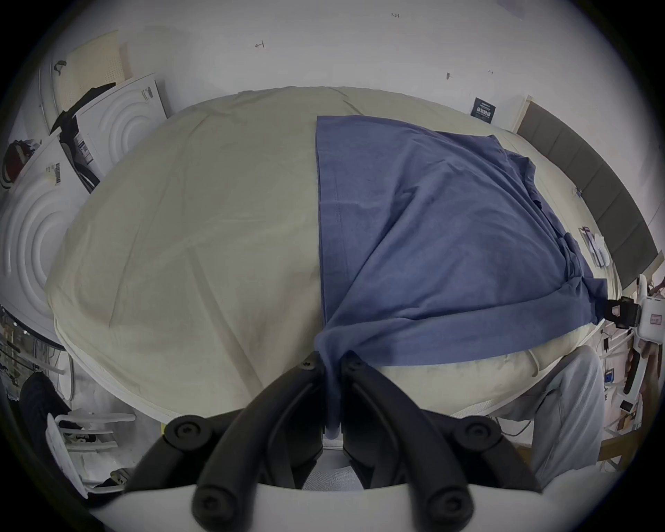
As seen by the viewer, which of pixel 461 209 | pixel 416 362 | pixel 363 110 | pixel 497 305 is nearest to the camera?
pixel 416 362

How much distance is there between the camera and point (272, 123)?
346mm

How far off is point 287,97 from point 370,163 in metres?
0.516

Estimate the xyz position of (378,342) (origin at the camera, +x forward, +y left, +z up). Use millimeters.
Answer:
(131, -32, -53)

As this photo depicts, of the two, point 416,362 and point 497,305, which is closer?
point 416,362

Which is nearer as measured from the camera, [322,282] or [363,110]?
[322,282]

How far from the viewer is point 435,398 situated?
0.132 m

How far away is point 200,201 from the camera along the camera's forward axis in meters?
0.218

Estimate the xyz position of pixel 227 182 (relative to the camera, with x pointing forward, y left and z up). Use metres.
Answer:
(0.238, 0.149, 0.120)

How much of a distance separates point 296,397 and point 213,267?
158 mm

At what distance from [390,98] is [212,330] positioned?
2.848ft

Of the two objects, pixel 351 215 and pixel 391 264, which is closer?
pixel 391 264

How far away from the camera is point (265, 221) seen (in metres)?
0.202

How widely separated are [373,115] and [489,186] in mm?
321

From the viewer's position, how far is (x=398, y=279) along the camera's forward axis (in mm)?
165

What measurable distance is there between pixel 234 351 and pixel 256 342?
2.1 cm

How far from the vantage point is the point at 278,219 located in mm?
203

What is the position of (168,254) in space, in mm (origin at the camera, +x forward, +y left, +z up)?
(178, 192, 15)

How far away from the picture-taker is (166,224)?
19.9 centimetres

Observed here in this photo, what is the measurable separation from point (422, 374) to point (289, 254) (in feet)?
0.526

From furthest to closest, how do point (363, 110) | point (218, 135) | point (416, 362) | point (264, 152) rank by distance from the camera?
1. point (363, 110)
2. point (218, 135)
3. point (264, 152)
4. point (416, 362)

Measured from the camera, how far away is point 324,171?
0.807 feet

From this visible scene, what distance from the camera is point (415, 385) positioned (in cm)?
13.6
